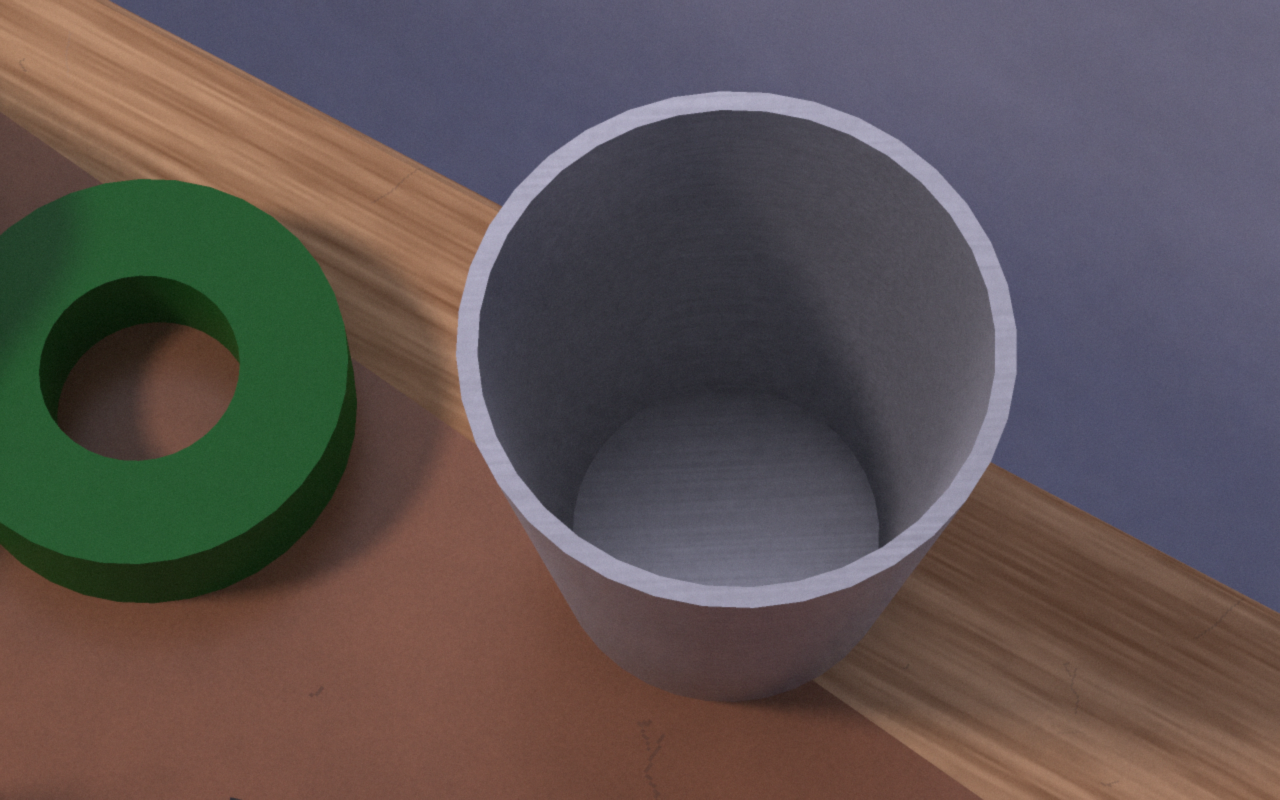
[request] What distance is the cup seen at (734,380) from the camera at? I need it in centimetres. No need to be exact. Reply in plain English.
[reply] 58 centimeters, roughly.
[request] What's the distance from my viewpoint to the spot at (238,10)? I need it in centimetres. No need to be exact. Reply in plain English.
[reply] Approximately 127 centimeters.
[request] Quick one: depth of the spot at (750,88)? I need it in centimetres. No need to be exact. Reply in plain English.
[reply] About 110 centimeters.
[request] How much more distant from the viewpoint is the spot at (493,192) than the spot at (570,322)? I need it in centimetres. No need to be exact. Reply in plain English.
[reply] 74 centimeters farther.
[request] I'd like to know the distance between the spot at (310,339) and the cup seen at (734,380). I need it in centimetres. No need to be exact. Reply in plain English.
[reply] Around 7 centimeters, point to point.
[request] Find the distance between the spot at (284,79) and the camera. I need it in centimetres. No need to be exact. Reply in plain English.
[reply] It's roughly 130 centimeters from the lens.
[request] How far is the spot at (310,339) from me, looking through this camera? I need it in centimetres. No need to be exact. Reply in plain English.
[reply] It's 57 centimeters away.
